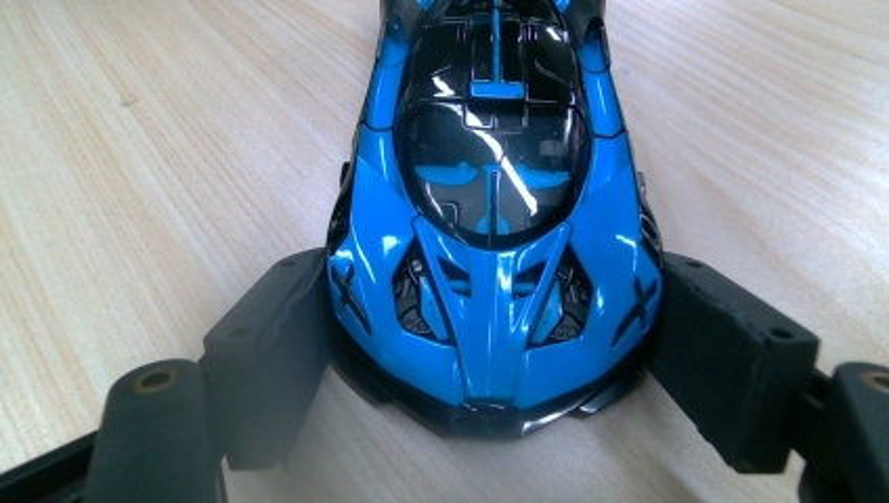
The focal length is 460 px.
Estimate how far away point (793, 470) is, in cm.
7.9
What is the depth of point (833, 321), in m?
0.106
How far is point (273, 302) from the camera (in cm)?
7.0
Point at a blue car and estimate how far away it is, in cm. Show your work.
Location: (495, 252)
Opposite edges: (332, 217), (653, 217)
Apparent size = 653 − 332 = 321 px
Real size ≈ 6.0 cm
Depth = focal length × real size / apparent size = 460 × 6.0 / 321 = 8.6 cm
